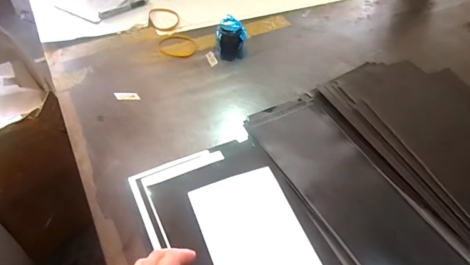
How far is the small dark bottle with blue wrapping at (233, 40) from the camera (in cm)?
79.9
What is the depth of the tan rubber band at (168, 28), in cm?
88.1
